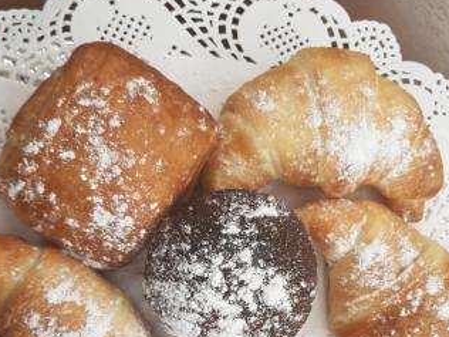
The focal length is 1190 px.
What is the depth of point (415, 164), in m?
0.484
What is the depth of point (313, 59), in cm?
47.5
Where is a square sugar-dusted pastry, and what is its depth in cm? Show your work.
Position in the image: (103, 154)
Edge pixels: (43, 233), (162, 77)
Size in pixels = √((162 - 43)² + (233 - 77)²) = 196 px
Actual size ≈ 7.5 cm
Depth = focal length × actual size / size in pixels = 1190 × 7.5 / 196 = 45.5 cm
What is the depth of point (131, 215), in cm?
45.8
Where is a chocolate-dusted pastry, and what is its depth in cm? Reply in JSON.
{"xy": [232, 275], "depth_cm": 44.9}
